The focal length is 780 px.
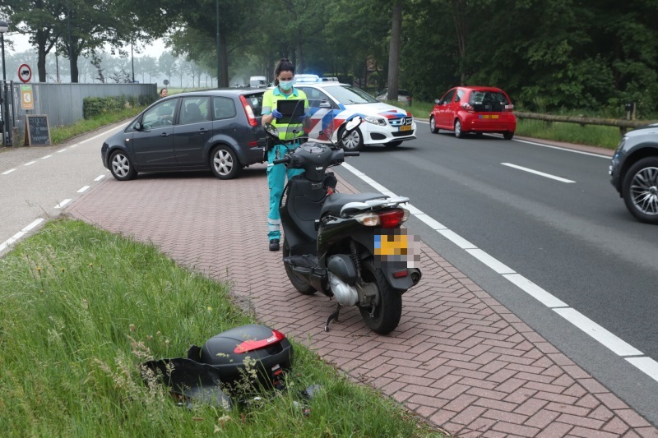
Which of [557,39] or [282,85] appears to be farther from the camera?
[557,39]

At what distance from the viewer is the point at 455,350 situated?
207 inches

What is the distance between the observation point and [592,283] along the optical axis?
22.7 feet

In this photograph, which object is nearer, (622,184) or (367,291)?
(367,291)

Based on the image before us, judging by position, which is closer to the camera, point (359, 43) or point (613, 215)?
point (613, 215)

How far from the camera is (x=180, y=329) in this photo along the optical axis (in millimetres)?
4965

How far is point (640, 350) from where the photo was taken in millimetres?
5168

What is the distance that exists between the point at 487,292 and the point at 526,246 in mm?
2001

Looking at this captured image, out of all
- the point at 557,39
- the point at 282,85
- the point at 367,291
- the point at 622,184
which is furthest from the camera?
the point at 557,39

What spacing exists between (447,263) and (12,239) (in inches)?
210

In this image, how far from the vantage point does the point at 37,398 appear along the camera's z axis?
4.06 meters

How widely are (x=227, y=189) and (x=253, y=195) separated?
1039 millimetres

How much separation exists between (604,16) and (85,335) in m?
38.4

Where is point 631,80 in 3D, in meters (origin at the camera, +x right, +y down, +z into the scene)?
(14.57, -6.70, 37.81)

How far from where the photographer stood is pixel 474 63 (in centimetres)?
4722

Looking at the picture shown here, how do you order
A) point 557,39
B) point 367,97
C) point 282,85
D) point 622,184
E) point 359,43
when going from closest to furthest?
point 282,85, point 622,184, point 367,97, point 557,39, point 359,43

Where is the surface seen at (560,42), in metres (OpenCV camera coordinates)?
(11.17, -8.53, 37.84)

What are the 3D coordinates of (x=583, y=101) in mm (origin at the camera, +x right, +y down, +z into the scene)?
(12177, -5626, 37531)

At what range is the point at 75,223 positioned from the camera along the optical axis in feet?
33.5

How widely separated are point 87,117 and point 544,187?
29.7 meters

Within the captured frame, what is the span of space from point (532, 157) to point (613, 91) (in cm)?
2186

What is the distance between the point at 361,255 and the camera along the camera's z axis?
5.61 meters

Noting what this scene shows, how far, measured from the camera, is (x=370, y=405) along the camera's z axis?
3.99 metres
